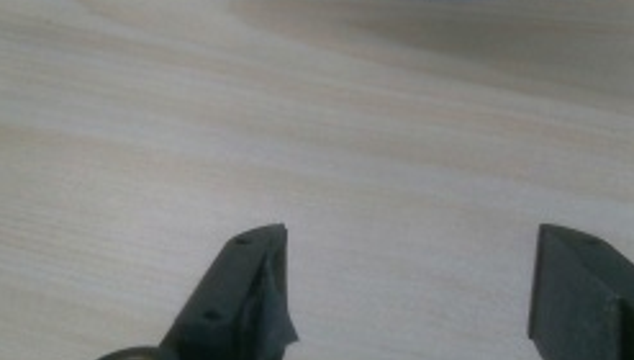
Who's farther from the camera here, the spot at pixel [263, 21] or the spot at pixel [355, 189]? Answer: The spot at pixel [263, 21]
Who's farther from the camera here, the spot at pixel [142, 243] or the spot at pixel [247, 333]? Answer: The spot at pixel [142, 243]
Who's farther from the camera here, the spot at pixel [114, 75] or the spot at pixel [619, 29]? Answer: The spot at pixel [114, 75]
The spot at pixel [114, 75] and the spot at pixel [355, 189]: distance? Answer: 10.1 cm
Depth to the spot at pixel [168, 145], please. Answer: 19.2 cm
What's the 3D distance the spot at pixel [619, 29] to the spot at pixel [168, 145]? Answer: 15.4 cm
